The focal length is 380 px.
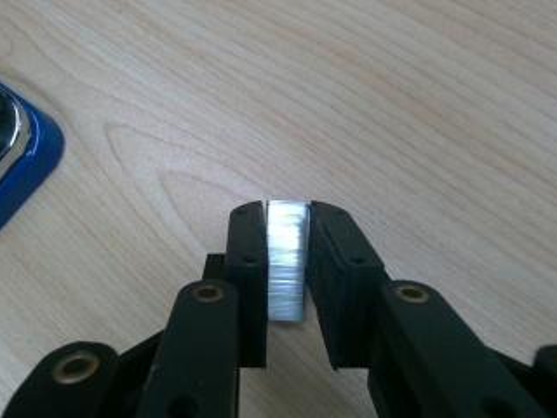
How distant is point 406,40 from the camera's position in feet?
0.472

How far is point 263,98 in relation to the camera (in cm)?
13.6

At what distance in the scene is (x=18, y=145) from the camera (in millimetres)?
113

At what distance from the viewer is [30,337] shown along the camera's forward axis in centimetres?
11.0

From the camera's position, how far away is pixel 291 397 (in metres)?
0.108

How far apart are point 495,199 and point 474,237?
15 mm

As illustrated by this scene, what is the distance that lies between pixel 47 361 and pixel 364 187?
0.100m

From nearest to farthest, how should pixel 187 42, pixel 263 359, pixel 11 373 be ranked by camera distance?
pixel 263 359, pixel 11 373, pixel 187 42

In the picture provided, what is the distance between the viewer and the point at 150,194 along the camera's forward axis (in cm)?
12.4

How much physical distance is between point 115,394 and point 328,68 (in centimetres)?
12.4

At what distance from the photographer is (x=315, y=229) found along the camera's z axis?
0.091 m

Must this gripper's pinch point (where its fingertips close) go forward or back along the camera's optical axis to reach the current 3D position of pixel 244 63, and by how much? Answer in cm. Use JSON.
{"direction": "forward", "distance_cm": 2.7}

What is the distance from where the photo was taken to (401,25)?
0.479 ft

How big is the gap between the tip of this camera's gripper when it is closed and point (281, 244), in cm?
1.8

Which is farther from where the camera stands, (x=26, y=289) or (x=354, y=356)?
(x=26, y=289)

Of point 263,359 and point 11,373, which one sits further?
point 11,373

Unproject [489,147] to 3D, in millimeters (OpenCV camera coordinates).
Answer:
(71, -21, 132)

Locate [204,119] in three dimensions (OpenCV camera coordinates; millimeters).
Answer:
(-26, -32, 133)

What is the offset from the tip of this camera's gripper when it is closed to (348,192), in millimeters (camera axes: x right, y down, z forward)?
(22, -12, 13)

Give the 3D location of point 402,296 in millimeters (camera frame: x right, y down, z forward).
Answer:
(22, 16, 70)

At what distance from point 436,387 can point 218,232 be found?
8.3cm

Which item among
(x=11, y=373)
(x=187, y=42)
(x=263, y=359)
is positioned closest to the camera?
(x=263, y=359)

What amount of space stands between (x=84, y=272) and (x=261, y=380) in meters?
0.064

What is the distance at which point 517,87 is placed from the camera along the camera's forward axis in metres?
0.139

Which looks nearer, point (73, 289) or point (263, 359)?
point (263, 359)

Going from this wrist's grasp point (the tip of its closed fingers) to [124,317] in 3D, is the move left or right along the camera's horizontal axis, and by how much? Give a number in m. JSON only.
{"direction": "left", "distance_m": 0.048}

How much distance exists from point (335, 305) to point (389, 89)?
0.091m
